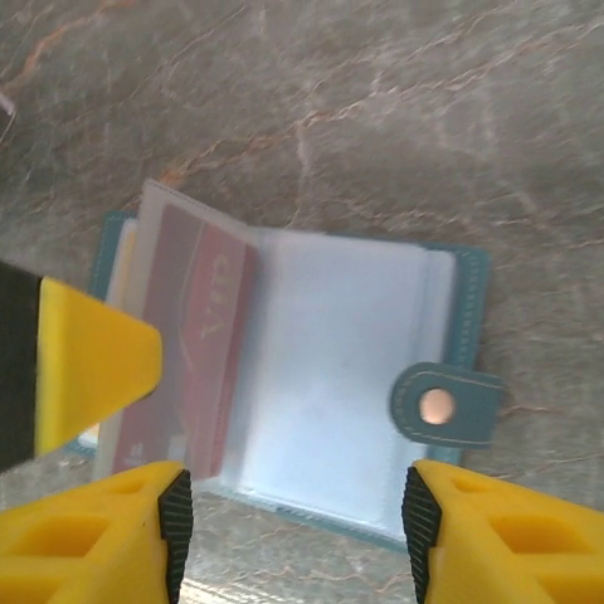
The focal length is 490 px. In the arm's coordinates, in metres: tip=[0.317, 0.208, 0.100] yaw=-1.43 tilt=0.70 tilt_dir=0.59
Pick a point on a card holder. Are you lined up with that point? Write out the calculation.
Card holder: pixel (295, 415)
Going straight down, the gripper lands at: (373, 438)
Gap right in the image: about -0.027 m
Gap up in the image: about 0.007 m
Image right, in the arm's axes = (cos(yaw), sin(yaw)) = (cos(-1.43), sin(-1.43)) = (0.140, -0.990)
Image up, in the arm's axes = (-sin(yaw), cos(yaw)) = (0.990, 0.140)
Move = gap right * image right + gap up * image up = -0.027 * (0.140, -0.990) + 0.007 * (0.990, 0.140) = (0.003, 0.028) m
New position = tip + move = (0.317, 0.208) + (0.003, 0.028) = (0.320, 0.236) m
Distance to move = sqrt(0.003^2 + 0.028^2) = 0.028 m
Lined up (within 0.02 m)? 0.028 >= 0.02, so no
